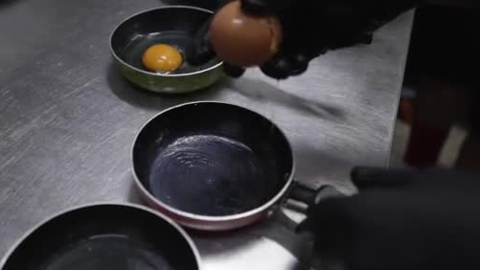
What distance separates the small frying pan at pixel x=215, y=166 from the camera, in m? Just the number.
0.583
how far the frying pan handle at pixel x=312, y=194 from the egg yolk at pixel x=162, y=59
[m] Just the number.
0.217
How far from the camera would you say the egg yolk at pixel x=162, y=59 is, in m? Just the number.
0.661
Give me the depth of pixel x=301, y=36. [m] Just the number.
0.562
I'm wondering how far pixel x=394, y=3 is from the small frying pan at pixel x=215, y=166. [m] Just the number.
0.202
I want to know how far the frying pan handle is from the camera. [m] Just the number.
0.545
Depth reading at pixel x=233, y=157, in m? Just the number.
0.591
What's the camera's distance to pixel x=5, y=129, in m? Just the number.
0.629
